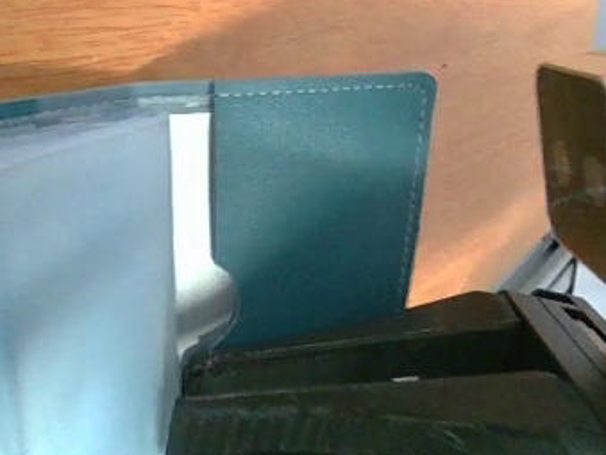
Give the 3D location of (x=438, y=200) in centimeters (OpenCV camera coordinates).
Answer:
(5.9, -1.1, 31.9)

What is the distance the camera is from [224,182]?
147 mm

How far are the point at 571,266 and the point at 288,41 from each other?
51.2 centimetres

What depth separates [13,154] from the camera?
95 mm

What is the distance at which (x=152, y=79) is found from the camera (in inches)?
5.83

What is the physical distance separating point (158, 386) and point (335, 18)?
0.124m

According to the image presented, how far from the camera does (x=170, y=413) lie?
148mm

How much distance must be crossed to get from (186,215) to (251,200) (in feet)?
0.053

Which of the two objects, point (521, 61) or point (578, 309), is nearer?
point (578, 309)

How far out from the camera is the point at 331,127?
16.0 cm

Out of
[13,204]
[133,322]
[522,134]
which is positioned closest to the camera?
[13,204]

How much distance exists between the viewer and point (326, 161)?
16.2 cm

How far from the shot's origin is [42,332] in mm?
101

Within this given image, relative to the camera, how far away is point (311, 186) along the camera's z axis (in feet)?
0.529

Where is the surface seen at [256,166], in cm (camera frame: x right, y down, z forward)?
(-1.0, -1.3, 15.0)

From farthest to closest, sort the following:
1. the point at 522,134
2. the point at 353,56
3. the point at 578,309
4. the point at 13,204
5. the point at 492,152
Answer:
the point at 522,134
the point at 492,152
the point at 353,56
the point at 578,309
the point at 13,204

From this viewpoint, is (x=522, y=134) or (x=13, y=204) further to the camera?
(x=522, y=134)

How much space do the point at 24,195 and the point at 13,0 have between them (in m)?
0.040

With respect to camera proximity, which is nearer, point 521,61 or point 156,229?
point 156,229

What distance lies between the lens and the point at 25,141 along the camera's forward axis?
10.2 centimetres

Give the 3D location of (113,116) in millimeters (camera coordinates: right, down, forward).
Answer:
(-35, -20, 127)

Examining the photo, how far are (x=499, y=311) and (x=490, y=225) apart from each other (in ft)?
0.768

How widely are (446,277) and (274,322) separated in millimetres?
190
